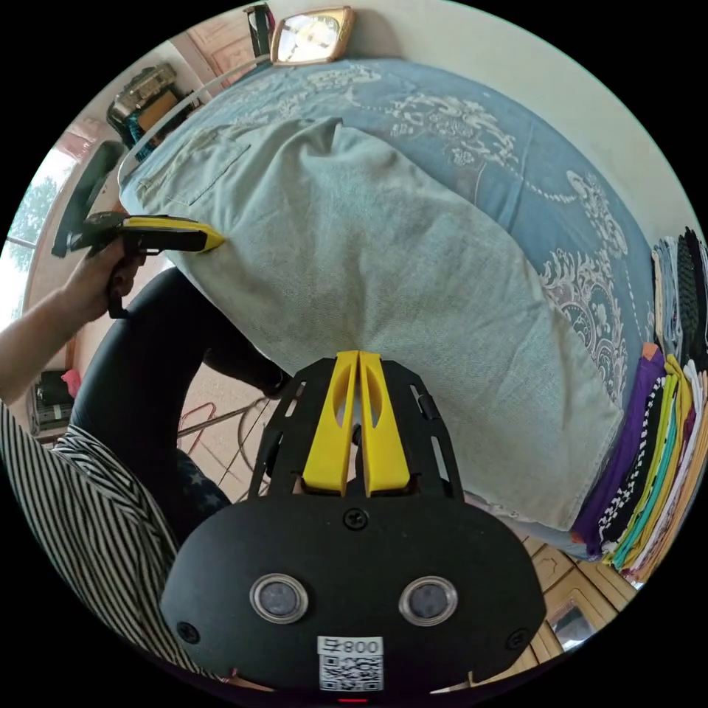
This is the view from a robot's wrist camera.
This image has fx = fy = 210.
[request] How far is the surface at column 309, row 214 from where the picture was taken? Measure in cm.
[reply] 18 cm
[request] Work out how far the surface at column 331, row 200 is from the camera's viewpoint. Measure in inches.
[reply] 7 in
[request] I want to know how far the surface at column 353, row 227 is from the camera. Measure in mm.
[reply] 171 mm
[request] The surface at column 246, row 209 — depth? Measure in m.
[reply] 0.19 m
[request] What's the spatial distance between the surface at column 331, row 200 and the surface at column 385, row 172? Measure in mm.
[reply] 68 mm
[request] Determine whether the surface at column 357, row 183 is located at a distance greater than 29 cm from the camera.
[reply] Nope
